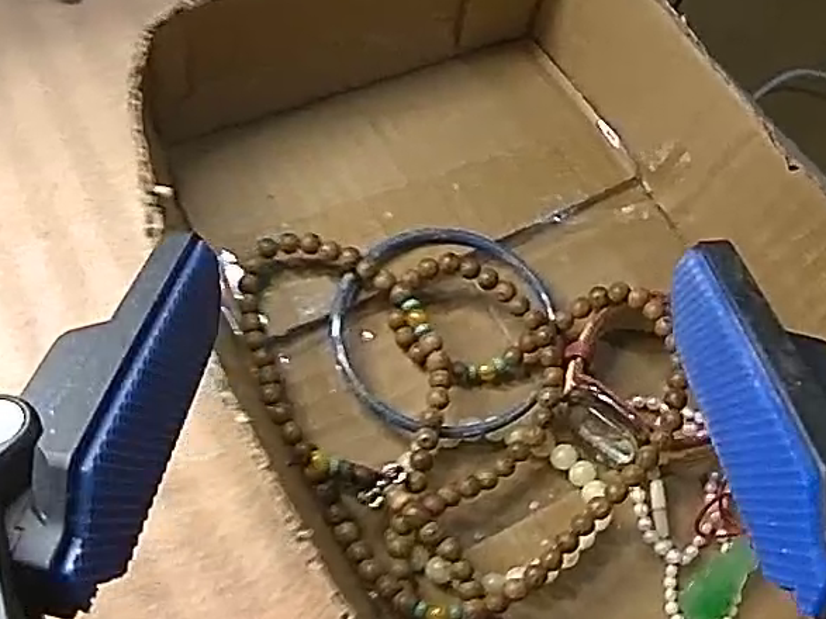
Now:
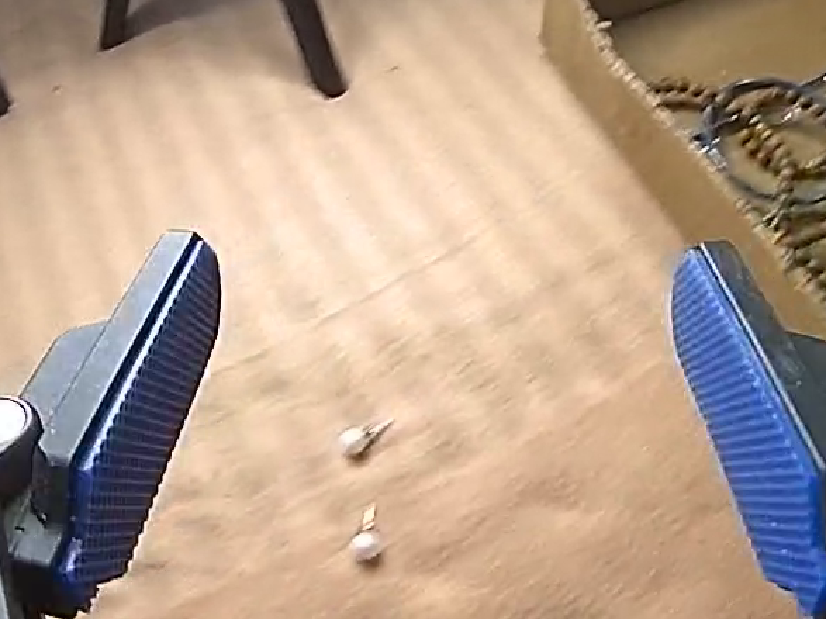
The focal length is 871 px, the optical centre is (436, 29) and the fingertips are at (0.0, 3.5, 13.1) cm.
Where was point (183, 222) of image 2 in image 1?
out of view
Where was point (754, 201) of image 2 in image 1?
[391, 427]
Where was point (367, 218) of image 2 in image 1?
out of view
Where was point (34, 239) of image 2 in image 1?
out of view
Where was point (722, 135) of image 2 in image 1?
[358, 320]
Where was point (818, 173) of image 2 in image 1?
[498, 379]
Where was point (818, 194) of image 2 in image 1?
[490, 417]
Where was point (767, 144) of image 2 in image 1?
[423, 341]
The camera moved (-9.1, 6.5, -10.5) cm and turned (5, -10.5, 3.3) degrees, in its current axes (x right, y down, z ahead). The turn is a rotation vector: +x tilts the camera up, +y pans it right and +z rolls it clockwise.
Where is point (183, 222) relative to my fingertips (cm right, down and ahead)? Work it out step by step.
Match in image 1: out of view, so can't triangulate
Depth by eye ≈ 33.5 cm
Right of the camera ≈ -10.2 cm
Down from the camera ≈ 7.8 cm
Offset = (right, down, depth) - fingertips = (-10.2, 7.8, 33.5) - (0.0, 3.5, 13.1) = (-10.2, 4.3, 20.4) cm
Would the fingertips close on that exact spot? no
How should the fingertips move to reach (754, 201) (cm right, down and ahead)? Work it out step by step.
Match in image 1: (391, 427)
Lens distortion: large, but it mostly cancels out here
With the camera's turn undone = (391, 427) rotated by (-5, 10.5, -3.3) degrees = (580, 525)
Disparity in y = 525 - 201 = 324 px
Pixels from centre = 525 - 29 = 496 px
Depth = (focal length × move down - pixels from centre × move ahead) / disparity = (871 × 6.5 - 496 × (-10.5)) / 324 = (5661.5 - (-5208)) / 324 = 10869.5 / 324 = 33.5 cm
Right of the camera ≈ 13.1 cm
Down from the camera ≈ 7.1 cm
Offset = (right, down, depth) - fingertips = (13.1, 7.1, 33.5) - (0.0, 3.5, 13.1) = (13.1, 3.6, 20.4) cm
Would the fingertips close on that exact spot? no
